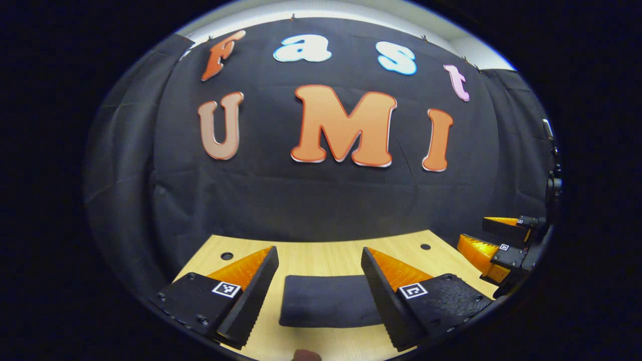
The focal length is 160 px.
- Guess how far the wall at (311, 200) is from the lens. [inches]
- About 23.6 inches.
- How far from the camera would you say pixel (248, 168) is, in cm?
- Looks like 57.1 centimeters.
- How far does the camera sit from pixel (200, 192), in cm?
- Approximately 56.8 centimeters.
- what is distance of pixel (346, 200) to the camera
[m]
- 0.586 meters.
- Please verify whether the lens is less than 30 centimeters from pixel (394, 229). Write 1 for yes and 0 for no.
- 0
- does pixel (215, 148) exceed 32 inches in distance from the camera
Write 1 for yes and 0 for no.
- 0
